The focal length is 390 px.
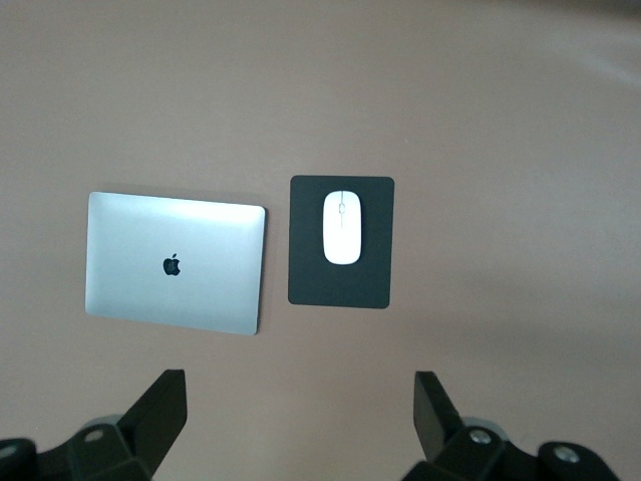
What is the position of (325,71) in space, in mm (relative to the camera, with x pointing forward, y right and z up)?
(608, 8, 263)

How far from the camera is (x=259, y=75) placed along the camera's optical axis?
0.62m

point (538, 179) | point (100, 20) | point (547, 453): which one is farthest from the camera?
point (100, 20)

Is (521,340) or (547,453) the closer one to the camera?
(547,453)

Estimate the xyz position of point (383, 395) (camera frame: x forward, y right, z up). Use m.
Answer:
(0.628, 0.103, -0.252)

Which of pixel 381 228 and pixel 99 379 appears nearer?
pixel 381 228

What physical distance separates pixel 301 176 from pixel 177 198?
0.21 meters

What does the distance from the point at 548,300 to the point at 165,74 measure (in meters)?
0.71

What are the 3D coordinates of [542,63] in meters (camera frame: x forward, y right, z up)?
(0.575, 0.331, 0.264)

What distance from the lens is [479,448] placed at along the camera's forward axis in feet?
0.32

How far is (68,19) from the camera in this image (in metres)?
0.65

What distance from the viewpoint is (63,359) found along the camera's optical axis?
2.240 feet

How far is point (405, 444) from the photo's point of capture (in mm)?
629

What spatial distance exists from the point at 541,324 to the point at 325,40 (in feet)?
1.82

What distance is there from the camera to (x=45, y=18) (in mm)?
650

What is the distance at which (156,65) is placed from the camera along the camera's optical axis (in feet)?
2.08

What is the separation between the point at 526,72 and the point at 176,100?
547 mm

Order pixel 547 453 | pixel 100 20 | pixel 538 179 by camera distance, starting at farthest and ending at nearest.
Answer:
pixel 100 20 → pixel 538 179 → pixel 547 453

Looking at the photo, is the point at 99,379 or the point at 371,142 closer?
the point at 371,142

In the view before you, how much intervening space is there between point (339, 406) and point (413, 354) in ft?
0.49

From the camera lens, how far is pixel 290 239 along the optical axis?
2.062ft

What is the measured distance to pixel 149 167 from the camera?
646 millimetres

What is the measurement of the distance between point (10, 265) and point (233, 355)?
16.83 inches
